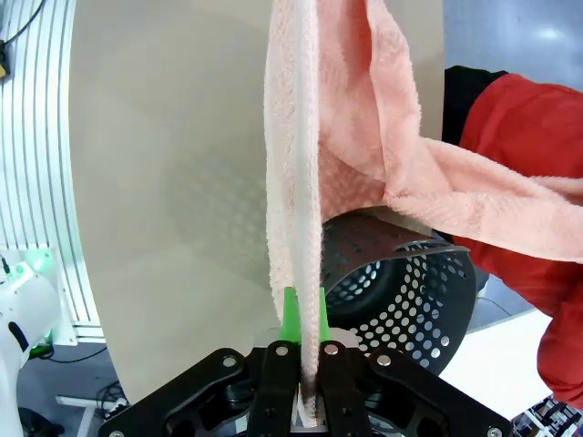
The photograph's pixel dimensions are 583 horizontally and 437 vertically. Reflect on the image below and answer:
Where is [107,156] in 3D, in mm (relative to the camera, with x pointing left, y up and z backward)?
(267, 98, -415)

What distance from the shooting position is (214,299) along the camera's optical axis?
518 millimetres

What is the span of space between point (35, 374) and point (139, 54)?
6.909ft

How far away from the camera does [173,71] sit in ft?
1.325

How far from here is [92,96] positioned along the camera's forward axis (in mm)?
384

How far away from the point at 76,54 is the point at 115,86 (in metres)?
0.089

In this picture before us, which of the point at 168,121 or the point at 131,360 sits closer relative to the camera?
the point at 168,121

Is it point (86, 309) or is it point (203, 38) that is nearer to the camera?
point (203, 38)

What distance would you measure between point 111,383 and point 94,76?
1818mm

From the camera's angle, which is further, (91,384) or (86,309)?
(91,384)

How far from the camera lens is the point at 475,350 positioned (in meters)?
0.730

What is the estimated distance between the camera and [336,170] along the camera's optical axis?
0.453 metres

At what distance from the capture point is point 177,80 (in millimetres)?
409

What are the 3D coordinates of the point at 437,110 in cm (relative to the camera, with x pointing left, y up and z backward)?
(-24.9, 19.6, -50.6)

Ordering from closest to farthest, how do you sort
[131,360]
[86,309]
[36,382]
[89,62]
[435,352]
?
[89,62], [435,352], [131,360], [86,309], [36,382]

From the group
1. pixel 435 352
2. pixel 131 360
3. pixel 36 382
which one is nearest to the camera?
pixel 435 352

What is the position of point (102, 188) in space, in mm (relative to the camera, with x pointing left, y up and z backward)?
(280, 52, -427)

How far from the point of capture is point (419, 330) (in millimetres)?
479

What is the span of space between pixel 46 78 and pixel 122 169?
306 mm

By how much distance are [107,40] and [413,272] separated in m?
0.596

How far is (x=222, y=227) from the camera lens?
0.486m

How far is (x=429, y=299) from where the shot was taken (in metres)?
0.478

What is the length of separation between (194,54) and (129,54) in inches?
3.74
